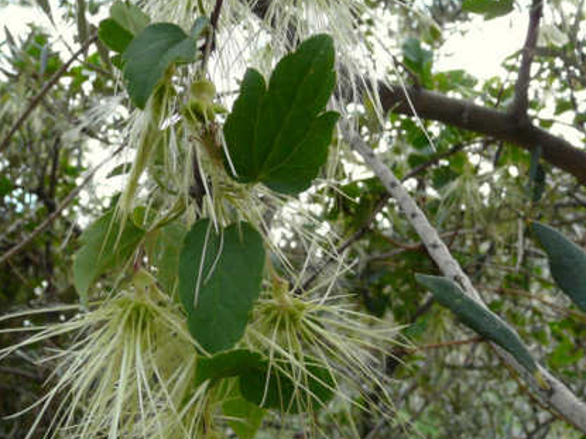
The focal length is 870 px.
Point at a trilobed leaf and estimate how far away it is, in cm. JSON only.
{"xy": [284, 120], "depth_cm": 22.4}
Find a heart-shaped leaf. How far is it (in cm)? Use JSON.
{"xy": [220, 281], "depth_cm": 22.0}
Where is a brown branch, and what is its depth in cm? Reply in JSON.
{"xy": [537, 7], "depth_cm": 44.0}
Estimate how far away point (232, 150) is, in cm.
22.5
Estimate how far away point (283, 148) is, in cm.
22.5
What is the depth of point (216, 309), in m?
0.22
